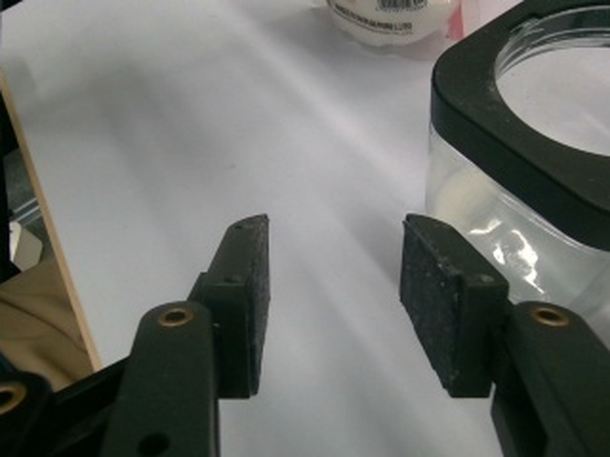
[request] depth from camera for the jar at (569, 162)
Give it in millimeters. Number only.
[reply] 95
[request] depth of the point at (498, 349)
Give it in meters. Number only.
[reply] 0.072
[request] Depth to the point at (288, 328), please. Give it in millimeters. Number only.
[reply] 174
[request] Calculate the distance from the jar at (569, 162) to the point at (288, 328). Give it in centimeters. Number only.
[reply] 11.9
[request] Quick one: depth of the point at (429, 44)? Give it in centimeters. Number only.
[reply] 23.2
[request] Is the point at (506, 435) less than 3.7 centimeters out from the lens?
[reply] no
